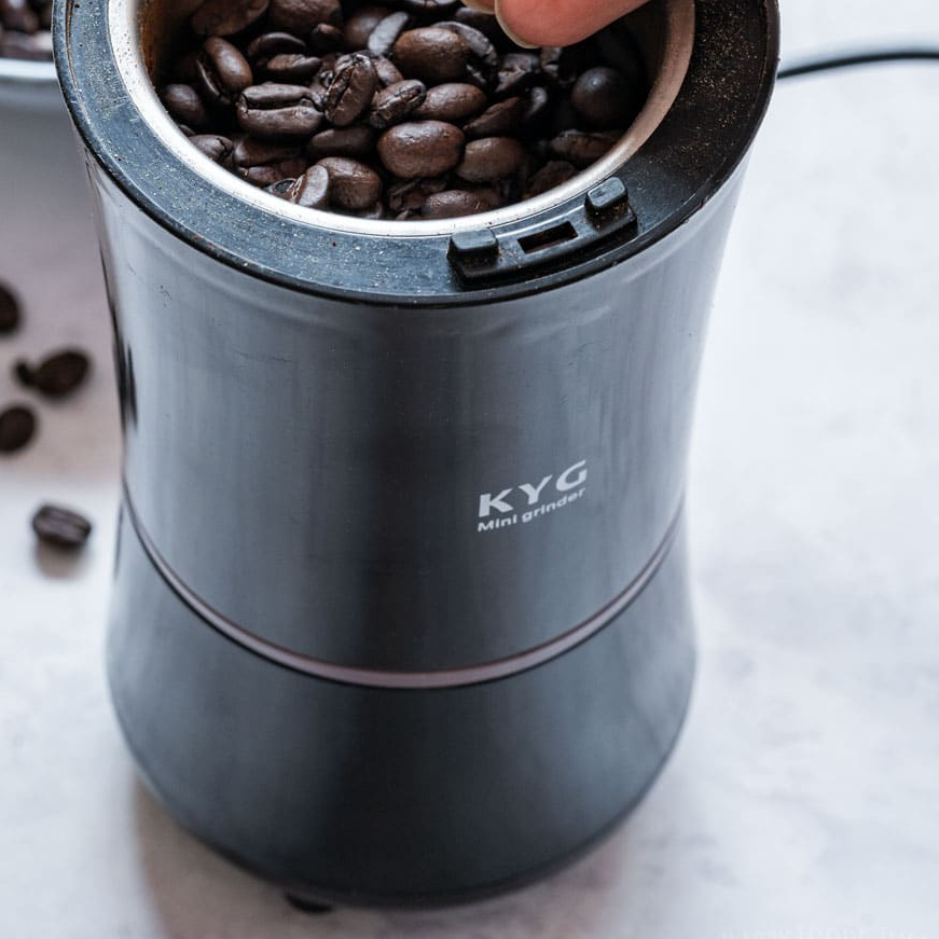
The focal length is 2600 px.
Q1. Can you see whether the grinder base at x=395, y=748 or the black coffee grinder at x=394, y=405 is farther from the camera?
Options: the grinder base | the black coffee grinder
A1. the grinder base

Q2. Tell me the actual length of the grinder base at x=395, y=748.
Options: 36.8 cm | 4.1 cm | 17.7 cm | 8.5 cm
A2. 8.5 cm

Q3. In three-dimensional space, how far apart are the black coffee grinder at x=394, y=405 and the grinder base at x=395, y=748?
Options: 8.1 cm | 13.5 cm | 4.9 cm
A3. 8.1 cm

